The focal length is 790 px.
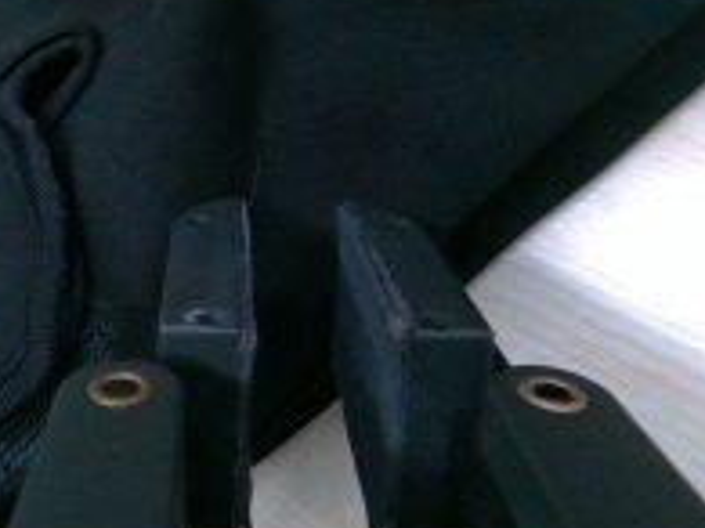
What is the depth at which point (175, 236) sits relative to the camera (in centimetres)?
8.5

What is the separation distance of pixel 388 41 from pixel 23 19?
0.055 meters

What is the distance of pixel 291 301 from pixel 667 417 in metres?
0.060

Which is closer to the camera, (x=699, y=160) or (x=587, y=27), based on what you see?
(x=587, y=27)

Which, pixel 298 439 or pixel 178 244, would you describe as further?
pixel 298 439

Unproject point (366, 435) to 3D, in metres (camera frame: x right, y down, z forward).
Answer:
(0.001, 0.017, 0.083)

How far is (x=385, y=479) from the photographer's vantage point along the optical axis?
0.078 metres

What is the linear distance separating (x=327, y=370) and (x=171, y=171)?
0.032 meters

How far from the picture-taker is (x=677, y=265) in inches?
5.15

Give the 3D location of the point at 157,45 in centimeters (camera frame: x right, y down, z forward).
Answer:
(-2.6, -2.9, 10.0)

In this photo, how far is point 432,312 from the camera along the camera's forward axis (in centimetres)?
7.4

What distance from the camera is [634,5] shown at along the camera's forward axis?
112 millimetres

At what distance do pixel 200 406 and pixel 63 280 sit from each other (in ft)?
0.101

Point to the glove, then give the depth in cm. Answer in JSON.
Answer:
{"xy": [316, 5], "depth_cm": 11.0}

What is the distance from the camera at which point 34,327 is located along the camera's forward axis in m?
0.089

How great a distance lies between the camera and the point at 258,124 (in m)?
0.105

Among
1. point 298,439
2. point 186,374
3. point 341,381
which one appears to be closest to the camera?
point 186,374

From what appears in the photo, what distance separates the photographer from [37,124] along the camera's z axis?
0.320 feet
